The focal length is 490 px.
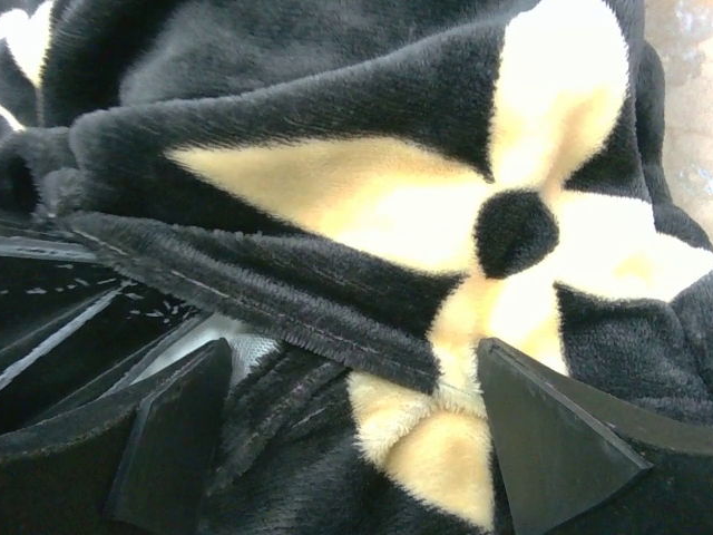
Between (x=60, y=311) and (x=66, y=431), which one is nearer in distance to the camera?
(x=66, y=431)

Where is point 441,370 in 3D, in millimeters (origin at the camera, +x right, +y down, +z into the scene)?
(25, 30, 142)

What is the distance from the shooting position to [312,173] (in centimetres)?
13.1

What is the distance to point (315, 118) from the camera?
0.12 meters

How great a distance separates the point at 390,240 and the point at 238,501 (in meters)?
0.08

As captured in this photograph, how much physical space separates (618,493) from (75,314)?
5.10 inches

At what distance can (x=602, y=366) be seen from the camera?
14.2 centimetres

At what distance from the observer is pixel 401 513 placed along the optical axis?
0.14m

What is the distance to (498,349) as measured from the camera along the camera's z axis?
13.4 cm

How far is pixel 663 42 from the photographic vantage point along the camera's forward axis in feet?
0.77

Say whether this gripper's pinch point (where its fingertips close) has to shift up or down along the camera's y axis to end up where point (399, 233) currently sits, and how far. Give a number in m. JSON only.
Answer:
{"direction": "up", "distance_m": 0.038}

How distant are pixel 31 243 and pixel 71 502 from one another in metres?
0.07

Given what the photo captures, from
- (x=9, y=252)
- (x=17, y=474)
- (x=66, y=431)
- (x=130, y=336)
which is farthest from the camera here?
(x=130, y=336)

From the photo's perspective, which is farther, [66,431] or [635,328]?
[635,328]

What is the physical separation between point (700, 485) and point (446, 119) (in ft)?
0.33

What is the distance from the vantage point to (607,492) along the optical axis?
71 millimetres

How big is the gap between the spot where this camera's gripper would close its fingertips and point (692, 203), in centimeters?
18.6

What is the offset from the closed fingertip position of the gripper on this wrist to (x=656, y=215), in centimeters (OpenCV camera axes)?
(9.9, -4.5, 0.9)

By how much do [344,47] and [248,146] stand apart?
46 mm

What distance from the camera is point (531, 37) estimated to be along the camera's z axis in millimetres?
124

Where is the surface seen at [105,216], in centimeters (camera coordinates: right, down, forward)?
(-6.8, -1.4, 13.2)

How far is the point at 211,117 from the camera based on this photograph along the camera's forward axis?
0.407 feet

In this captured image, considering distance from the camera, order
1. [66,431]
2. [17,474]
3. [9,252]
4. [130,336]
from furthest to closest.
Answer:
[130,336] > [9,252] > [66,431] > [17,474]

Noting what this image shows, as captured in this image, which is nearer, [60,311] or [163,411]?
[163,411]

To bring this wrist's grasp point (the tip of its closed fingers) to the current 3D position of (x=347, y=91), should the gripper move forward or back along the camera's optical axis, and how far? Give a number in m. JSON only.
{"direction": "back", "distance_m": 0.025}

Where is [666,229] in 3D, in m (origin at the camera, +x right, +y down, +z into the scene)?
(0.101, -0.012, 0.155)
